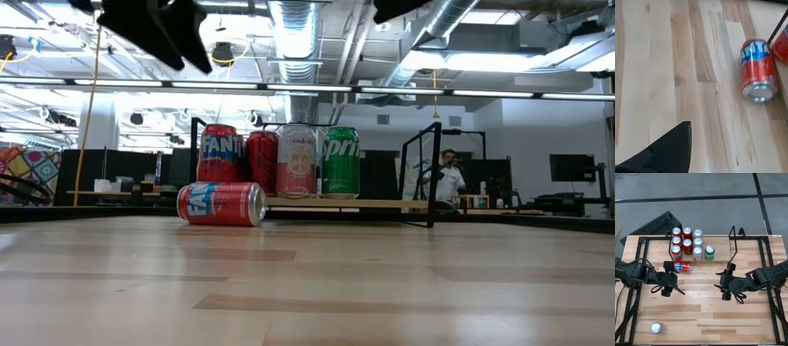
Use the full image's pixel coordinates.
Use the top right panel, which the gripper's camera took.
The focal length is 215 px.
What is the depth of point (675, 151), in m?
0.074
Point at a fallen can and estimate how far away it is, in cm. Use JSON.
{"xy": [755, 77], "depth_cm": 38.5}
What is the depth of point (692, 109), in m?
0.377
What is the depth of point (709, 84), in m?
0.416
